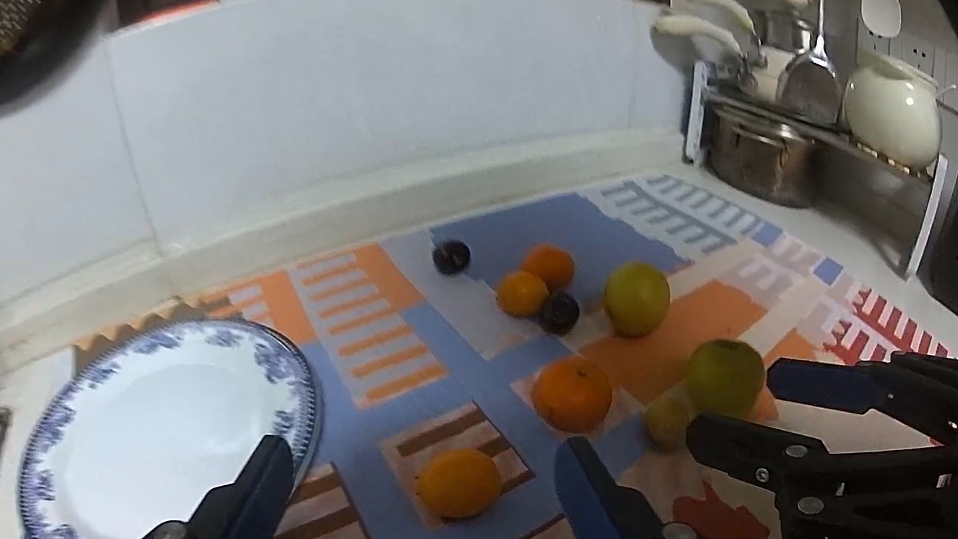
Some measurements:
[request] Should a rope on the blue-patterned white plate @ (161, 422) be pulled leftwards to centre it in the frame?
[reply] no
[request] If this image loads line by line from the bottom up, which of the yellow fruit @ (459, 482) or the orange fruit @ (572, 391) appears on screen first?
[reply] the yellow fruit
